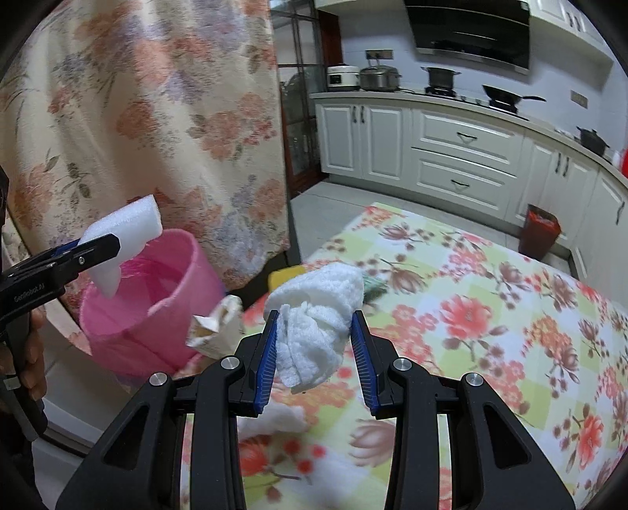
(1) Compute the depth of the pink bin in camera coordinates. (Unit: inches) Number only.
Solution: 8.8
(2) Locate a crumpled white tissue wad and estimate the distance from the camera (inches).
Solution: (318, 322), 4.4 inches
